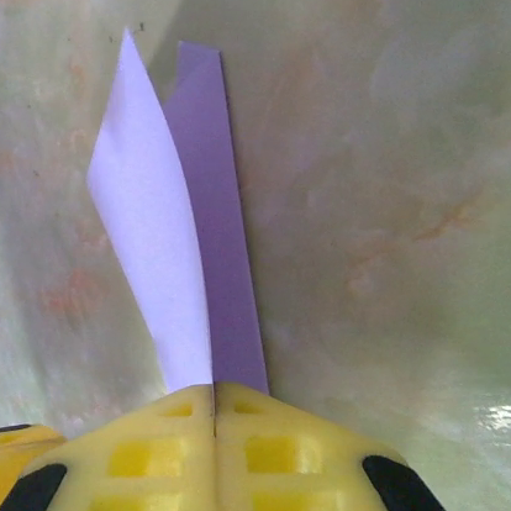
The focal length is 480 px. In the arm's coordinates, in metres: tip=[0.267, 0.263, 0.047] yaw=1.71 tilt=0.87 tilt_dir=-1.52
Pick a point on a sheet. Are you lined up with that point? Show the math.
Sheet: pixel (166, 243)
Where the gripper would land if it went straight down: (325, 336)
Error right in the picture ≈ -0.053 m
Error up in the picture ≈ 0.009 m
Picture right, in the arm's axes = (cos(yaw), sin(yaw)) = (cos(1.71), sin(1.71)) = (-0.139, 0.990)
Picture up, in the arm's axes = (-sin(yaw), cos(yaw)) = (-0.990, -0.139)
Move = error right × picture right + error up × picture up = -0.053 × (-0.139, 0.990) + 0.009 × (-0.990, -0.139) = (-0.002, -0.054) m
New position = tip + move = (0.267, 0.263) + (-0.002, -0.054) = (0.265, 0.209) m
Distance to move = √((-0.002)² + (-0.054)²) = 0.054 m
Lined up (within 0.02 m)? 0.054 ≥ 0.02, so no
